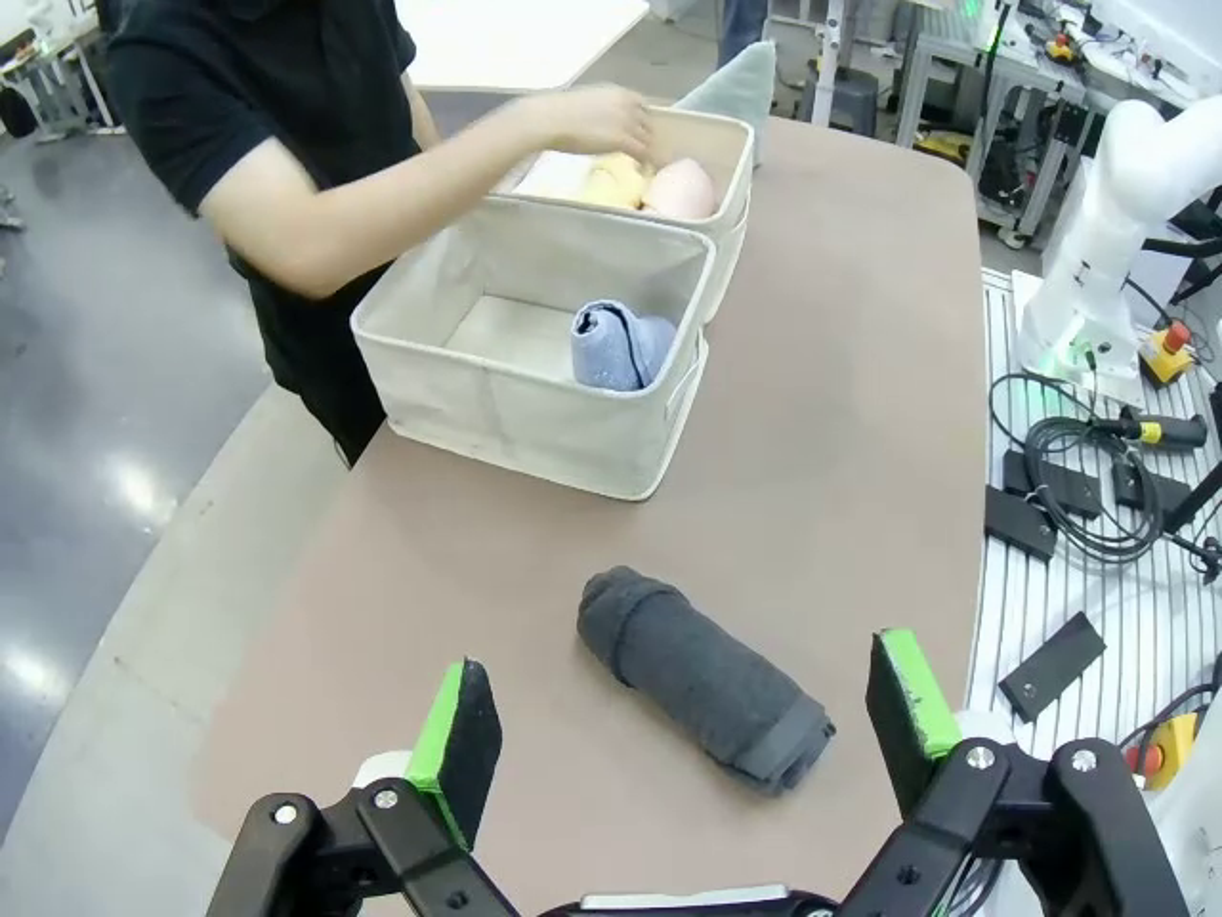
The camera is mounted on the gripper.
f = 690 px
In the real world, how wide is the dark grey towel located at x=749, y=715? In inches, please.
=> Around 2.7 inches, I'd say.
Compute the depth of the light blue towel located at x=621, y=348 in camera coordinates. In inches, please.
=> Roughly 21.9 inches.
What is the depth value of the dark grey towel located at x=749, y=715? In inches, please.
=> Approximately 17.2 inches.
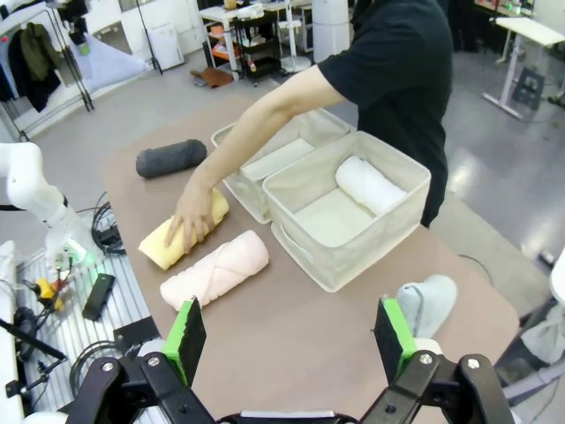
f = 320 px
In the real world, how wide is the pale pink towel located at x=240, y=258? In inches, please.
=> Around 3.1 inches, I'd say.
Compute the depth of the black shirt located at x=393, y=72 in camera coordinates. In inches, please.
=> Roughly 19.9 inches.
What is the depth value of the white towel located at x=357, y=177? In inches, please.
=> Approximately 27.5 inches.
